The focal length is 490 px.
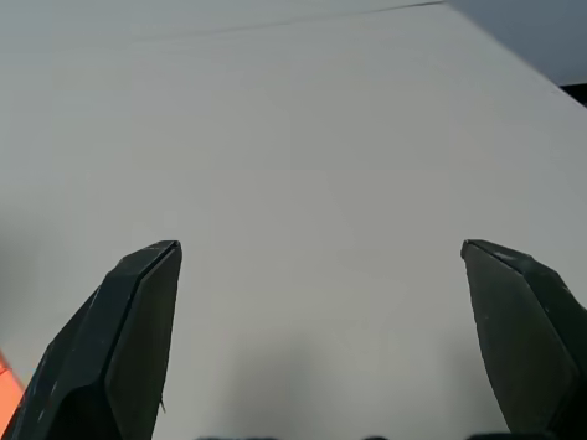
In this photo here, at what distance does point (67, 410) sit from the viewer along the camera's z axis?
0.074m

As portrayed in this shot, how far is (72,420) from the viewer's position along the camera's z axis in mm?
75

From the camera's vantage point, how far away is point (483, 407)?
0.549 ft

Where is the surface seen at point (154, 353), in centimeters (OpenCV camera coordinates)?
(-3.0, 2.8, 10.2)

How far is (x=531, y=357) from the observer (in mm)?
91

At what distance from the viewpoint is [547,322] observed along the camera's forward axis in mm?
87

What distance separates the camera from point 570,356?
8.0 centimetres

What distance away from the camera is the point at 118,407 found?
0.081 meters

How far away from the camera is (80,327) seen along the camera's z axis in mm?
88

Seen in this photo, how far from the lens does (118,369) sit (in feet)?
0.272

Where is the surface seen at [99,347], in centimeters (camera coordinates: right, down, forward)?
(-3.4, 2.2, 8.3)
